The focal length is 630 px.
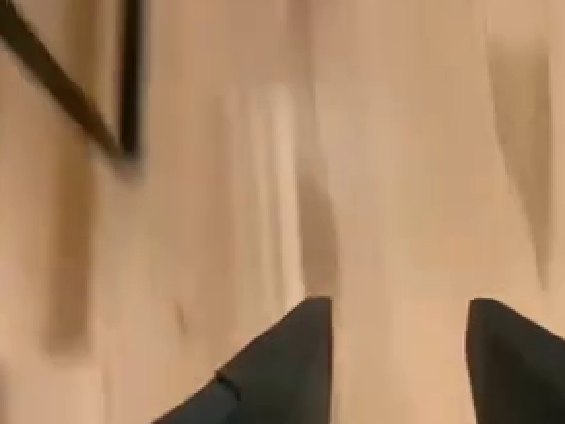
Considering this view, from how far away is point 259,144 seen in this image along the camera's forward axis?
0.991 ft

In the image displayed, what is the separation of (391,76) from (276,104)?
59 millimetres

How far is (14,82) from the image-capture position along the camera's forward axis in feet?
1.027

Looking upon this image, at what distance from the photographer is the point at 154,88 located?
1.020ft

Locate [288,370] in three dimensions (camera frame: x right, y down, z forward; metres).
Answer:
(0.001, 0.019, 0.075)

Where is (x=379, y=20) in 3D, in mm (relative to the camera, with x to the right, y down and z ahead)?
(50, -98, 319)

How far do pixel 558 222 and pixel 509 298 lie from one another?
0.148 feet

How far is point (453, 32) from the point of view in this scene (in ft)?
1.037

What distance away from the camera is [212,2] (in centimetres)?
32.3

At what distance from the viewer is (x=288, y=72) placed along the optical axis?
31.2 cm

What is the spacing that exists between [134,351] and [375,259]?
112 mm

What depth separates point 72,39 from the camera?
0.319m

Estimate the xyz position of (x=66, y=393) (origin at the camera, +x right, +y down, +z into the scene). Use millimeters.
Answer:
(-89, 76, 272)

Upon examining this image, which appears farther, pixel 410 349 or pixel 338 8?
pixel 338 8

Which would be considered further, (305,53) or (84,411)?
(305,53)

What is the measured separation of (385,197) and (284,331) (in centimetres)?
21.3

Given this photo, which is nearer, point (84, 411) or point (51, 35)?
point (84, 411)

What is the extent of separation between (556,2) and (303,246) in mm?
186

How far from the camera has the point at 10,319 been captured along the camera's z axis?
281mm

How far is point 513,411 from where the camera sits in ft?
0.261

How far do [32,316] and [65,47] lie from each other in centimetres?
12.9
